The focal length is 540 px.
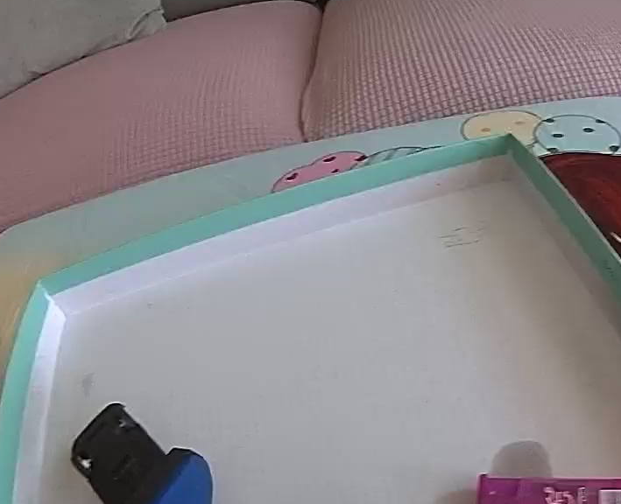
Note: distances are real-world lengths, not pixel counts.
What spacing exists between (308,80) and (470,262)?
1.306 feet

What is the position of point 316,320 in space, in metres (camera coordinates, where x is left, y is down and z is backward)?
(-0.003, 0.032, -0.254)

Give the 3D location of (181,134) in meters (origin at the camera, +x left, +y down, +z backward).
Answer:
(0.123, -0.109, -0.487)

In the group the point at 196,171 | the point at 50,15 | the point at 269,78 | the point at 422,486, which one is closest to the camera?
the point at 422,486

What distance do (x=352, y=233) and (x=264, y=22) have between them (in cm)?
54.9

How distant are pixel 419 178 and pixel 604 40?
0.994 ft

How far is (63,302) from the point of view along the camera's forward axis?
0.307 m

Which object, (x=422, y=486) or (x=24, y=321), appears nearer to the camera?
(x=422, y=486)

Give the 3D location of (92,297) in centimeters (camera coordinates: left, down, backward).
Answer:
(13.4, 2.4, -30.8)

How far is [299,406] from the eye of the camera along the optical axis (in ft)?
0.727

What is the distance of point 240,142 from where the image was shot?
0.471 metres

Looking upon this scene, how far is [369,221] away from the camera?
29.5 cm

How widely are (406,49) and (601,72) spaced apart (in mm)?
185

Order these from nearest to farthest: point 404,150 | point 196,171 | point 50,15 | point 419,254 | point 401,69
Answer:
point 419,254 → point 404,150 → point 196,171 → point 401,69 → point 50,15

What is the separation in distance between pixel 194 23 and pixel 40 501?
0.743 meters

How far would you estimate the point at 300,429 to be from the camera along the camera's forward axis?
213 millimetres

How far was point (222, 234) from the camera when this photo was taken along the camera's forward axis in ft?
0.977

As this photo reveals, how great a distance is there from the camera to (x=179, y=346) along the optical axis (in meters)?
0.267

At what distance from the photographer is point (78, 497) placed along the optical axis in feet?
0.713

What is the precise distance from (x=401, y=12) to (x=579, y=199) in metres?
0.407

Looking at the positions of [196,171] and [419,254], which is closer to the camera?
[419,254]

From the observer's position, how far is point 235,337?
0.856 ft

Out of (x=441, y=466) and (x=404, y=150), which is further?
(x=404, y=150)
